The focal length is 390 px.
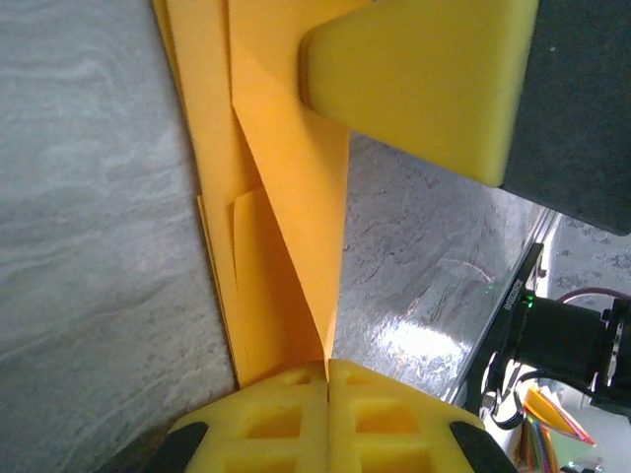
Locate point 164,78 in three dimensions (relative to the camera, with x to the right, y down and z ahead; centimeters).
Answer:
(-2.4, -2.4, 5.8)

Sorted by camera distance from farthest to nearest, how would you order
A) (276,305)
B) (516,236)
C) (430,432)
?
(516,236) > (276,305) > (430,432)

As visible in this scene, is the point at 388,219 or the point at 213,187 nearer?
the point at 213,187

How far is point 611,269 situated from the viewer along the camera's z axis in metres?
0.560

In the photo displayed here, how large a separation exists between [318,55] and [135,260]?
0.158ft

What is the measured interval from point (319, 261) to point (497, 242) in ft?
0.695

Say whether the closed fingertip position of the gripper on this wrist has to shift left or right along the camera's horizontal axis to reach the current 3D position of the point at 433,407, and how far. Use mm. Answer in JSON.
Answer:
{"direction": "right", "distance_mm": 18}

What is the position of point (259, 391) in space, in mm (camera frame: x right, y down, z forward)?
(-12, 30, 74)

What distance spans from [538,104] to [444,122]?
0.047 ft

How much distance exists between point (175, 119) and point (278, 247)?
0.030m

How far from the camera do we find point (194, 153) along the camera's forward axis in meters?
0.064

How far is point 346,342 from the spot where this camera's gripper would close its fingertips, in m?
0.028

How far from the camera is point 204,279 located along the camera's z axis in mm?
72

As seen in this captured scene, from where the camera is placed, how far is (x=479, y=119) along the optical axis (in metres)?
0.061

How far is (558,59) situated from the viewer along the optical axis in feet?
0.187

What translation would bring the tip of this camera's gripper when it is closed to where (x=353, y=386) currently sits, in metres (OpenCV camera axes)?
(0.005, -0.006, -0.017)

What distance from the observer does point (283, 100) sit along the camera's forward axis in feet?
0.234

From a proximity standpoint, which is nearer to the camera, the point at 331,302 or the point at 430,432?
the point at 430,432

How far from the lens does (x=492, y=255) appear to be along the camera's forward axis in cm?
25.7

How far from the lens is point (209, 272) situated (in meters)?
0.073

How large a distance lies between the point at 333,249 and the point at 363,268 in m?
0.030

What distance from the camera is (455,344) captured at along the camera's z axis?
225 millimetres

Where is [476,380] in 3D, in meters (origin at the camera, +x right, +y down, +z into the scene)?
(0.111, 0.102, 0.272)

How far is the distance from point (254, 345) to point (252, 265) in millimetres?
19

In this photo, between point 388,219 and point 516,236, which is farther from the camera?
point 516,236

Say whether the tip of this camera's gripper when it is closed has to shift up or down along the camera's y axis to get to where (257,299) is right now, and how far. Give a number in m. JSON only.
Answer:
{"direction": "up", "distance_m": 0.023}

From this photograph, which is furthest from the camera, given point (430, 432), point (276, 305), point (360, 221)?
point (360, 221)
